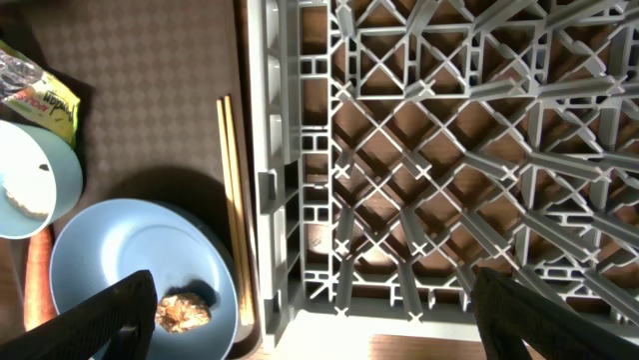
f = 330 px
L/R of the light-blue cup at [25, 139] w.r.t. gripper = left
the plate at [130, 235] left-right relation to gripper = left
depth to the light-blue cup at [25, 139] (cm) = 33.5
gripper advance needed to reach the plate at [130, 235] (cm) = 22.2
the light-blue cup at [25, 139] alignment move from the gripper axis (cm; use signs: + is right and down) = [-30.5, 3.1]
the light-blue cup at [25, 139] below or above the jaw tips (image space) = above
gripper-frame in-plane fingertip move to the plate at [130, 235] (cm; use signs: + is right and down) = [-20.6, 13.2]
